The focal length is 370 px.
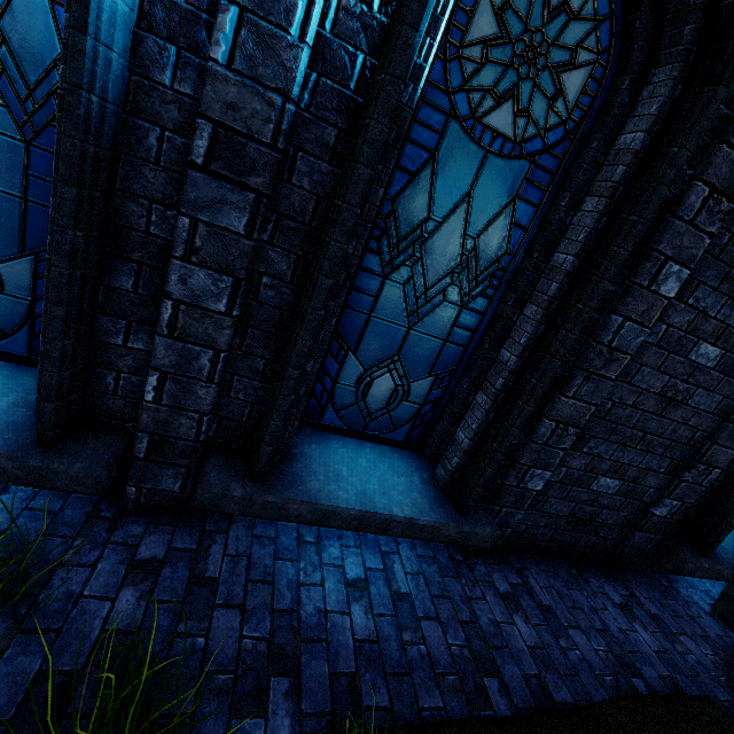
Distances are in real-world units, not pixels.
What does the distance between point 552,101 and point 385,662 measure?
3.95 metres

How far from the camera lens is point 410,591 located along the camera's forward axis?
3.00 m

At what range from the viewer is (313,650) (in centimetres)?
233

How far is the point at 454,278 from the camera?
115 inches

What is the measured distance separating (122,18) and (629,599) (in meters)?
6.06

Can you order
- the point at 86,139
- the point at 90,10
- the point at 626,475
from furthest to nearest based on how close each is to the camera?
the point at 626,475
the point at 86,139
the point at 90,10

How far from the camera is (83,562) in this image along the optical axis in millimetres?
2289

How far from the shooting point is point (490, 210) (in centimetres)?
275

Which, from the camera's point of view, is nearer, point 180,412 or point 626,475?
point 180,412

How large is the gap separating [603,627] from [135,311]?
15.5 ft

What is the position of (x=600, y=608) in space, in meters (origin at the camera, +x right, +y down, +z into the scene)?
(2.33, 2.41, 3.66)

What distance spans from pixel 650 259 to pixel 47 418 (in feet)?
13.3

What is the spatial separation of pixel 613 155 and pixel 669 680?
429 centimetres

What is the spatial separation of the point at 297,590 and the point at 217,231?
8.10 ft

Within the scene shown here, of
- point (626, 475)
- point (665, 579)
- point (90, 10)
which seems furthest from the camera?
point (665, 579)

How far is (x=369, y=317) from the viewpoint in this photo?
2.93m

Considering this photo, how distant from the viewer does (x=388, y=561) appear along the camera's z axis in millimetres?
3189

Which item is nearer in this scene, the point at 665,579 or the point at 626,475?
the point at 626,475

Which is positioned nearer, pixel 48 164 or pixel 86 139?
pixel 86 139

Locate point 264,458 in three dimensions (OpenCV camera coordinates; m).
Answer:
(-0.70, 0.62, 2.50)

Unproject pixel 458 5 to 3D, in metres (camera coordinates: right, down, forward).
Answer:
(0.55, -2.17, 2.20)

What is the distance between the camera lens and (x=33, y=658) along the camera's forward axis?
1822 millimetres

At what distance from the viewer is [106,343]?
2.27 metres
